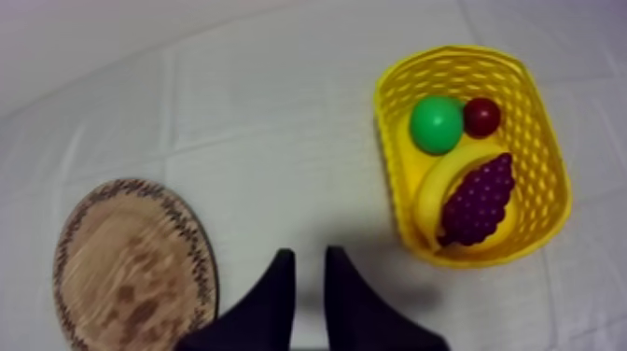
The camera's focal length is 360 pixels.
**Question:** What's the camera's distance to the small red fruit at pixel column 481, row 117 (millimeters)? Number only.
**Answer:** 385

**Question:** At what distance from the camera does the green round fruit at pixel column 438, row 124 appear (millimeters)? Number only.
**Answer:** 374

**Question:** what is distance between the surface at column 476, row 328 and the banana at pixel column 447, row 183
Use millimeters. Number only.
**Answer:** 169

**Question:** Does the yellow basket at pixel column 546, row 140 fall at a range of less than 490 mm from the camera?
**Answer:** yes

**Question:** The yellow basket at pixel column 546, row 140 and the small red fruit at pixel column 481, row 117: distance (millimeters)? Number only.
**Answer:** 84

